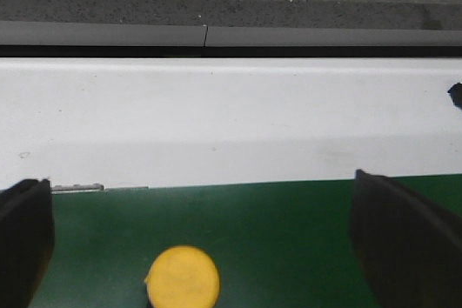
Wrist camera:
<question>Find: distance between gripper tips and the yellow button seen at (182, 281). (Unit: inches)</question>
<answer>5 in.</answer>
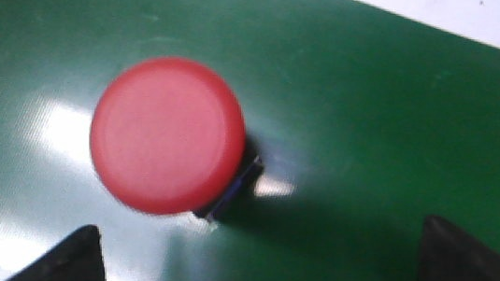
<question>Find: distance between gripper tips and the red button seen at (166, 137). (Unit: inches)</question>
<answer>2 in.</answer>
